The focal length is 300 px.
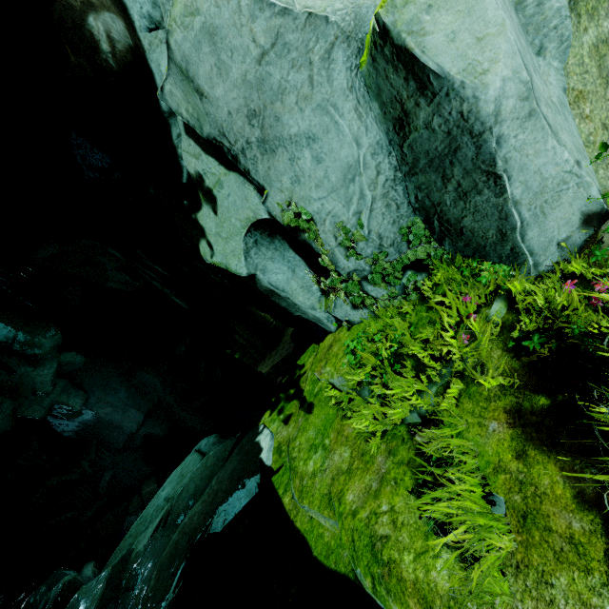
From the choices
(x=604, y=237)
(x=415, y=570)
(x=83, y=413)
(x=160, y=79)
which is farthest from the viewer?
(x=83, y=413)

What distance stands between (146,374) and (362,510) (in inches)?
795

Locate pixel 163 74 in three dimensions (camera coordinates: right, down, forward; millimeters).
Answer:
(-1907, -3101, 4109)

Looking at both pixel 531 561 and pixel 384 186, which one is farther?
pixel 384 186

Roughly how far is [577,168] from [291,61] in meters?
2.81

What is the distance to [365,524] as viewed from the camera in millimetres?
3145

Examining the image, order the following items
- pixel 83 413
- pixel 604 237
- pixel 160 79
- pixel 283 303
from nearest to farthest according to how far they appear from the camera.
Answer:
pixel 604 237
pixel 160 79
pixel 283 303
pixel 83 413

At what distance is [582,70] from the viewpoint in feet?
9.39

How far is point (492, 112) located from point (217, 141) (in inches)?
117

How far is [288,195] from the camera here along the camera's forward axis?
12.5ft

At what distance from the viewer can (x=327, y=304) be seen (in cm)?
530

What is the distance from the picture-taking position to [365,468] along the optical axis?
3725mm

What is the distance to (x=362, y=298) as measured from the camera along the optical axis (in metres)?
4.48

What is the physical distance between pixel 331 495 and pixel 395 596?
5.61 feet

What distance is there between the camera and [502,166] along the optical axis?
103 inches

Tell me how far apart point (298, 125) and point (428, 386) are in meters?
3.20

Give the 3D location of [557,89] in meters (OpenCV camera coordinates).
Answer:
(2.41, -2.05, 2.91)

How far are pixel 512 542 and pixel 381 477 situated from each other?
2053 millimetres

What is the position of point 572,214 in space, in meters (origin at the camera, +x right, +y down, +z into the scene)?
(2.52, -0.85, 2.87)

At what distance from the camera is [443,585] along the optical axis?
233 cm

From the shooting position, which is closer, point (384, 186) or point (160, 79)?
point (384, 186)

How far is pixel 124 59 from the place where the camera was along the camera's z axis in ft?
12.1

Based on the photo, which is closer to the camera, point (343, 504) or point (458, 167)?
point (458, 167)
